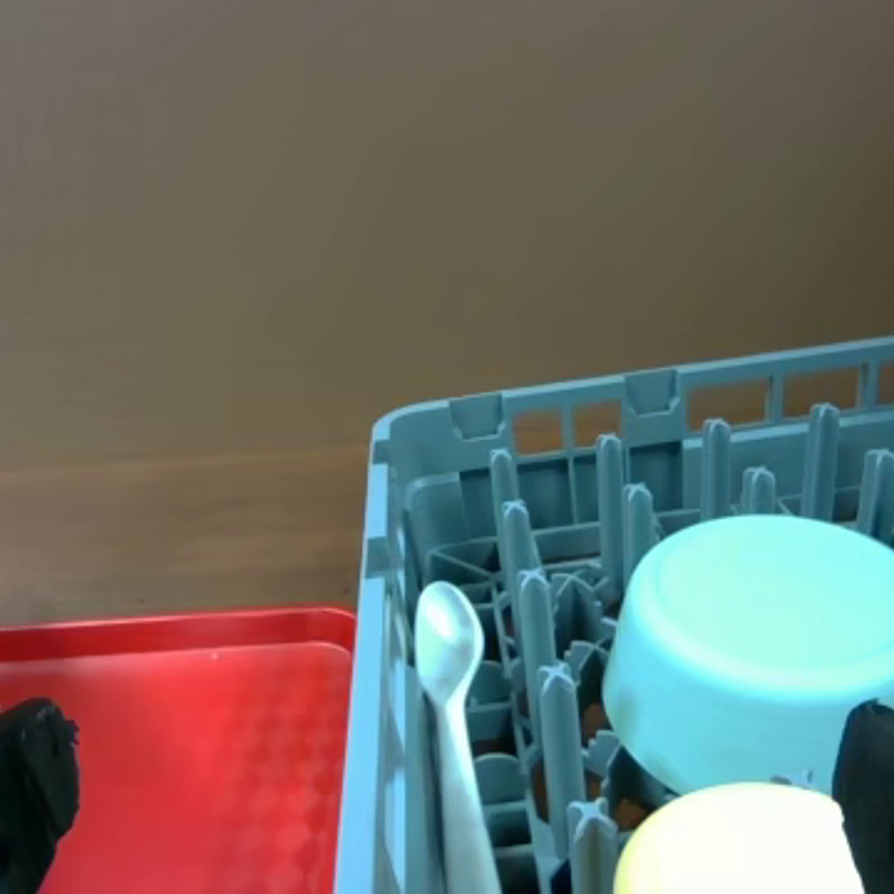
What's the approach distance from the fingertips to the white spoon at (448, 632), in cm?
Around 19.3 cm.
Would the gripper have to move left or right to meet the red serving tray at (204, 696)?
Left.
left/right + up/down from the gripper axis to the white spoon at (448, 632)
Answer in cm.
Left by 0.4 cm, then down by 13.3 cm.
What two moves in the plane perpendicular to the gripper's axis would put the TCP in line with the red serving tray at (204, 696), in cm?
Left by 12.4 cm, then down by 20.5 cm.
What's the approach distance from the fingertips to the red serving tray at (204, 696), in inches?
Around 9.2 in.
